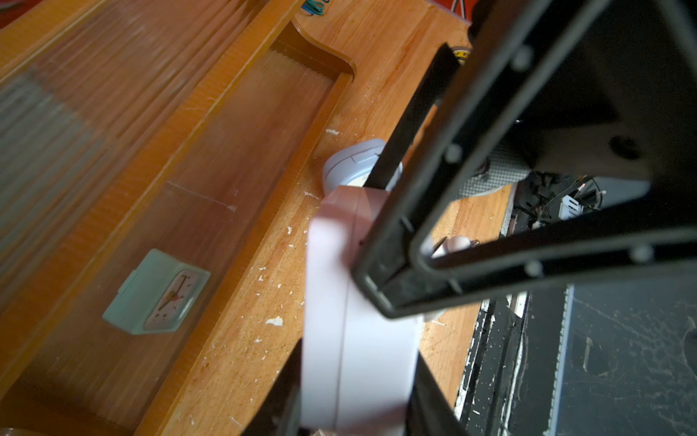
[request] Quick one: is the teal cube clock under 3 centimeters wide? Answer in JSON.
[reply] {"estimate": false}
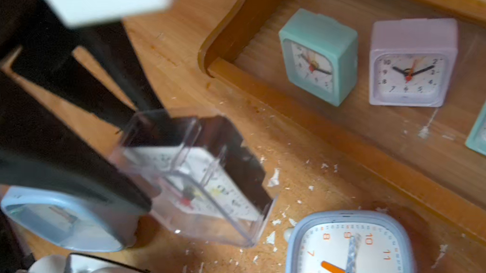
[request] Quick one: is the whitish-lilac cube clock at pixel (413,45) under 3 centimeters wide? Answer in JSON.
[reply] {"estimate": false}
